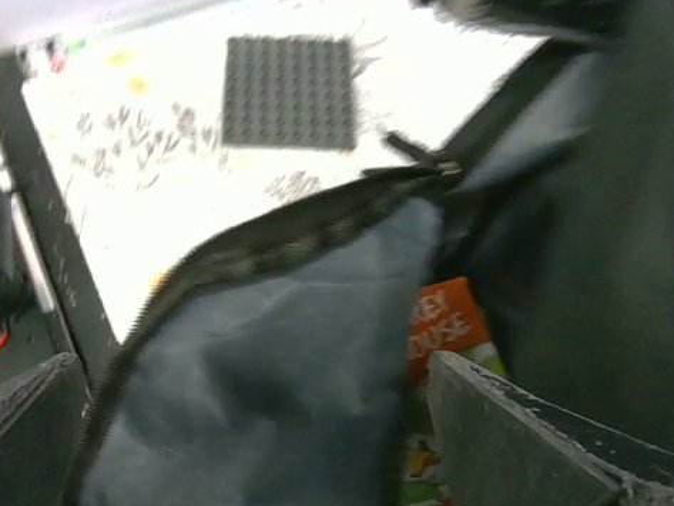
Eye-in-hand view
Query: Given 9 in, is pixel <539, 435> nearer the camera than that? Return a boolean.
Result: True
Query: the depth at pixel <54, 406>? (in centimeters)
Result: 12.1 cm
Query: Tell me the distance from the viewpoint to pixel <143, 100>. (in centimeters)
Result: 59.8 cm
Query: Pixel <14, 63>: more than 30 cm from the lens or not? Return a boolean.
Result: True
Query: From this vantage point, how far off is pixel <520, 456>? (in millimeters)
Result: 100 mm
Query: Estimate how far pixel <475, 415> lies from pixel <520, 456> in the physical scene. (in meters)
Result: 0.020 m
